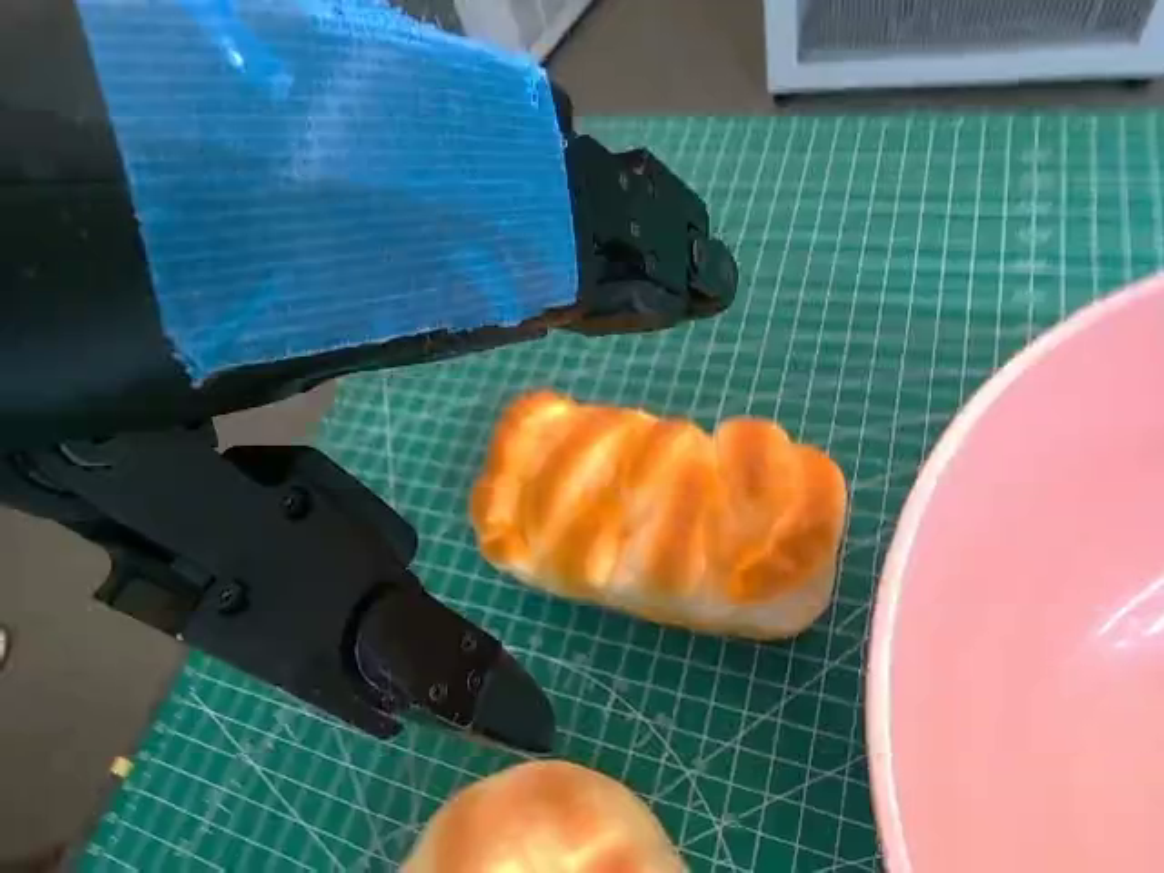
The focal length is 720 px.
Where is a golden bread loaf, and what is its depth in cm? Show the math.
Pixel: (662, 513)
Endpoints: (472, 492), (842, 540)
Span in the image = √((842 - 472)² + (540 - 492)²) = 373 px
Real span ≈ 10.7 cm
Depth = focal length · real span / span in the image = 720 · 10.7 / 373 = 20.7 cm
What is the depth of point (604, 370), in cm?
27.5
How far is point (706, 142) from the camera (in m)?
0.325
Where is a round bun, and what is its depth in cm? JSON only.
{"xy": [537, 830], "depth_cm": 15.9}
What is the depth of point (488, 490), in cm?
21.7
